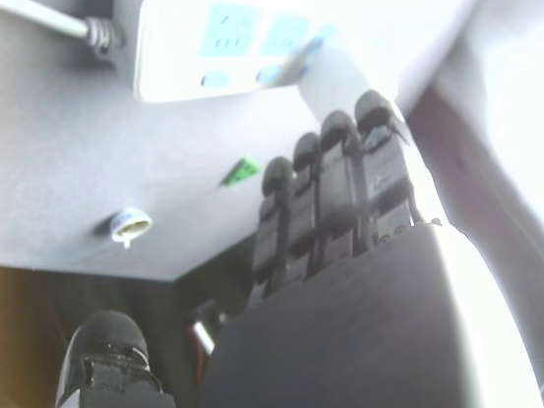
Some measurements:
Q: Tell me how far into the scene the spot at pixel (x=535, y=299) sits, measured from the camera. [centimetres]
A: Approx. 55.2 cm
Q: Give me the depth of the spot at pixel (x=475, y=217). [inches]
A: Approx. 24.7 in
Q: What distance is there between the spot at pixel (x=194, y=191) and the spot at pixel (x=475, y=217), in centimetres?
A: Approx. 54.8 cm
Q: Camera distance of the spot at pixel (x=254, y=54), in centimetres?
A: Approx. 21.4 cm
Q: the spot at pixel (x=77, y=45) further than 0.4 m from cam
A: No
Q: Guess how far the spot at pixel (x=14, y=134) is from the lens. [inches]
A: Approx. 8.1 in
